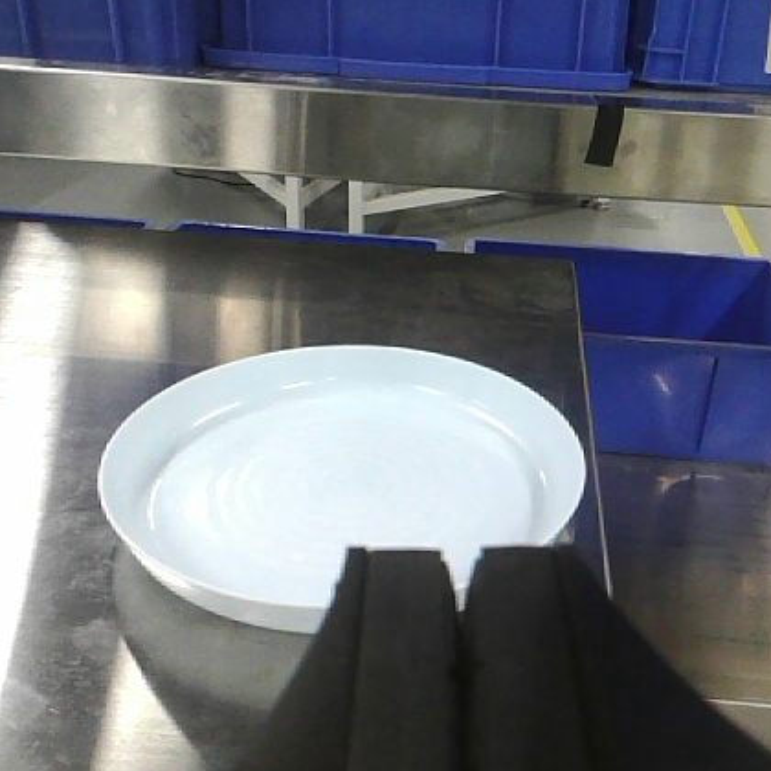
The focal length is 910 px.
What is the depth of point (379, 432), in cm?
39.5
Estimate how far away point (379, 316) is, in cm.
52.1
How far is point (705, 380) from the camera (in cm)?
107.6
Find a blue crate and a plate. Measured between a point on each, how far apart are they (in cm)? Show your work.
Blue crate: at (702, 22), depth ≈ 73.5 cm
Plate: at (281, 459), depth ≈ 37.6 cm
Offset in the image plane ≈ 41.5 cm
Depth offset = 73.5 - 37.6 = 35.9 cm
Straight-line distance = sqrt(offset in the image plane^2 + depth offset^2) = sqrt(41.5^2 + 35.9^2) = 54.9 cm
